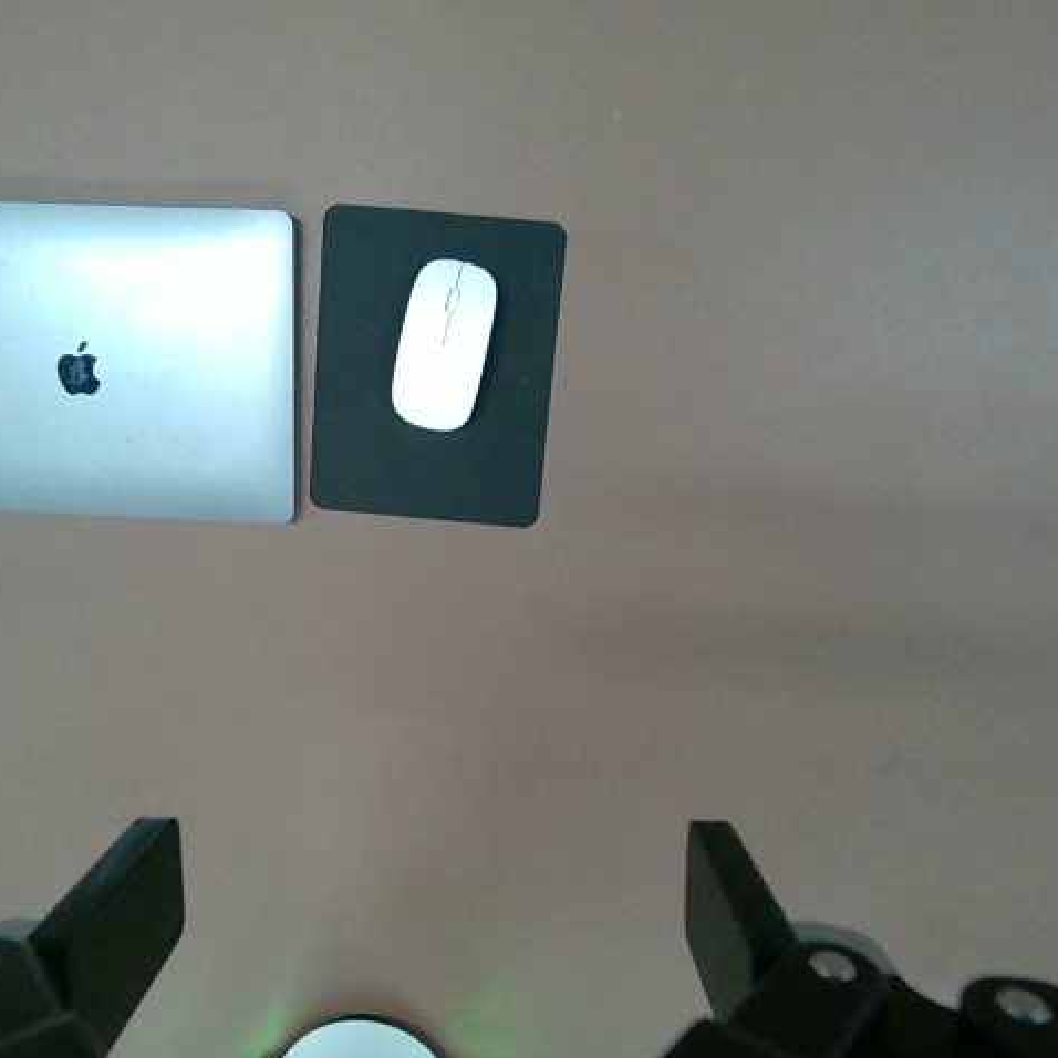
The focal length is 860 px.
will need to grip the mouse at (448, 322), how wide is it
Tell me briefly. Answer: The mouse at (448, 322) is roughly 5.6 cm across.
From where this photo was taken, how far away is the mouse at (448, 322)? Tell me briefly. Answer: Along the camera's viewing axis, the mouse at (448, 322) is 56.7 cm out.
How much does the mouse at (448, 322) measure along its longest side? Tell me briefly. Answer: End to end, the mouse at (448, 322) spans about 11.2 cm.
